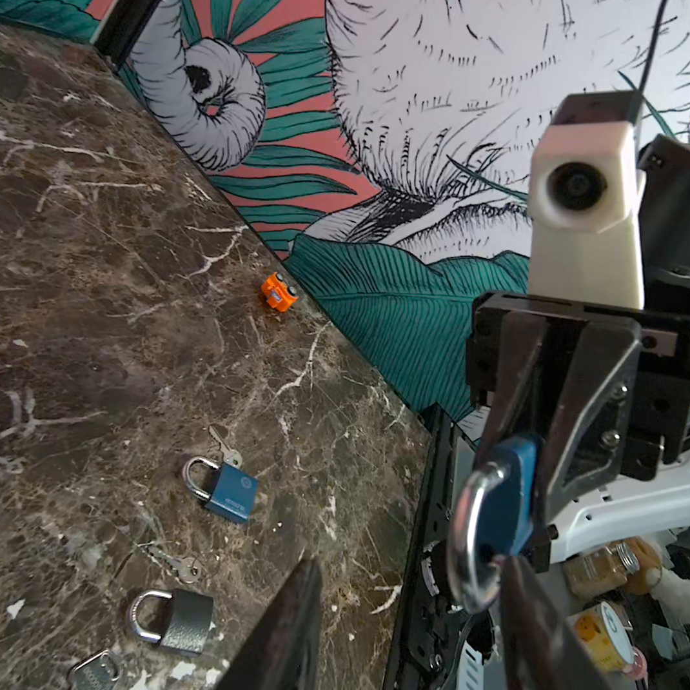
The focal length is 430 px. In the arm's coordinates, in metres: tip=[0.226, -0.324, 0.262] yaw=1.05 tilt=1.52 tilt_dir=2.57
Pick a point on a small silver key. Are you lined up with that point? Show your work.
Small silver key: pixel (93, 678)
Spot straight below the gripper: below the picture
Gap right in the picture: about 0.009 m
Gap up in the picture: about 0.061 m
Picture right, in the arm's axes = (cos(yaw), sin(yaw)) = (cos(1.05), sin(1.05)) = (0.498, 0.867)
Picture up, in the arm's axes = (-sin(yaw), cos(yaw)) = (-0.867, 0.498)
Move = gap right * picture right + gap up * picture up = 0.009 * (0.498, 0.867) + 0.061 * (-0.867, 0.498) = (-0.048, 0.038) m
Target = tip + move = (0.226, -0.324) + (-0.048, 0.038) = (0.178, -0.286) m
Length of the move = sqrt((-0.048)^2 + 0.038^2) = 0.061 m
Lined up (within 0.02 m)? 0.061 >= 0.02, so no
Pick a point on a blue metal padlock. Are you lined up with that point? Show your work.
Blue metal padlock: pixel (231, 498)
Spot straight below the gripper: below the picture
Gap right in the picture: about 0.041 m
Gap up in the picture: about 0.183 m
Picture right, in the arm's axes = (cos(yaw), sin(yaw)) = (cos(1.05), sin(1.05)) = (0.498, 0.867)
Picture up, in the arm's axes = (-sin(yaw), cos(yaw)) = (-0.867, 0.498)
Move = gap right * picture right + gap up * picture up = 0.041 * (0.498, 0.867) + 0.183 * (-0.867, 0.498) = (-0.138, 0.127) m
Target = tip + move = (0.226, -0.324) + (-0.138, 0.127) = (0.088, -0.197) m
Length of the move = sqrt((-0.138)^2 + 0.127^2) = 0.188 m
Lined up (within 0.02 m)? 0.188 >= 0.02, so no
